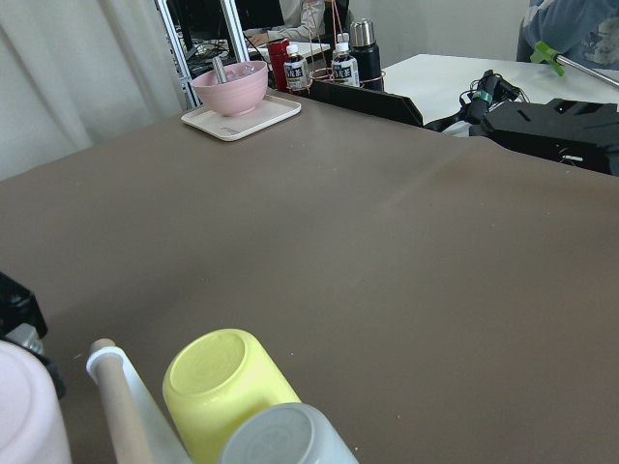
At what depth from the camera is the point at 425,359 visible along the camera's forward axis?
0.411 metres

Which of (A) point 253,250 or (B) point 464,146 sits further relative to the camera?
(B) point 464,146

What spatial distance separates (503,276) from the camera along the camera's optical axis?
1.568ft

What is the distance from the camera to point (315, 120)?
1.006m

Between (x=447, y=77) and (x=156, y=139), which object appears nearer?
(x=156, y=139)

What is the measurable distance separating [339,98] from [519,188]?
21.49 inches

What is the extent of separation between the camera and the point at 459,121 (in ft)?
3.313

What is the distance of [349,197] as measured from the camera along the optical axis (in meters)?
0.685

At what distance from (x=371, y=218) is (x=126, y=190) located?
1.722 ft

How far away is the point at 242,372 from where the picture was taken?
0.231 metres

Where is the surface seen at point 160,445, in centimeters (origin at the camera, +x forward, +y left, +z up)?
(26.9, 9.1, -12.9)

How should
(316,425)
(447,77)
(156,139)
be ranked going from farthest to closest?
1. (447,77)
2. (156,139)
3. (316,425)

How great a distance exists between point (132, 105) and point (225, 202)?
1221 mm

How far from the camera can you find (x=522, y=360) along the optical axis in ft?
1.278

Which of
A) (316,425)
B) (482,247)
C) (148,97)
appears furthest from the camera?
(148,97)

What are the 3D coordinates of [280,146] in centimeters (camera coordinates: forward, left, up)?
(91.6, 6.3, 17.3)

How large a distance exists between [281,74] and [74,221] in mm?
694

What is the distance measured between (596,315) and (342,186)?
0.405 m

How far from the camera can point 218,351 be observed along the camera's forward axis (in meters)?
0.248

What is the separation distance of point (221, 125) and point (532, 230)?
2.568 feet

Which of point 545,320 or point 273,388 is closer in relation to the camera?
point 273,388

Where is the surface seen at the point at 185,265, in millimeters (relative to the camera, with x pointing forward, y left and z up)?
(621, 174, -48)

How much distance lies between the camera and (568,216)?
1.775 feet
